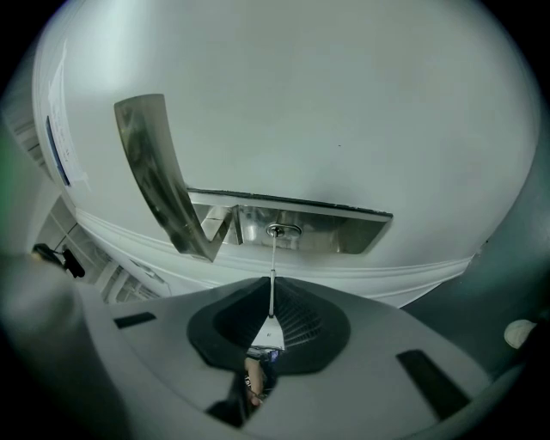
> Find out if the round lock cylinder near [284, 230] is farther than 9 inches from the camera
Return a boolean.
false
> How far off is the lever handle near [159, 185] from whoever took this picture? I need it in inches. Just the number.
2.1
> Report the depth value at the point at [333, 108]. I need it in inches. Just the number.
2.9
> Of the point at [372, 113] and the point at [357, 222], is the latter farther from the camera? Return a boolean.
true
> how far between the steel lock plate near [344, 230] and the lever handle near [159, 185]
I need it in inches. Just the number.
6.5
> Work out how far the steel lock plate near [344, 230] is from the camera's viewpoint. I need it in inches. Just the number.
5.4
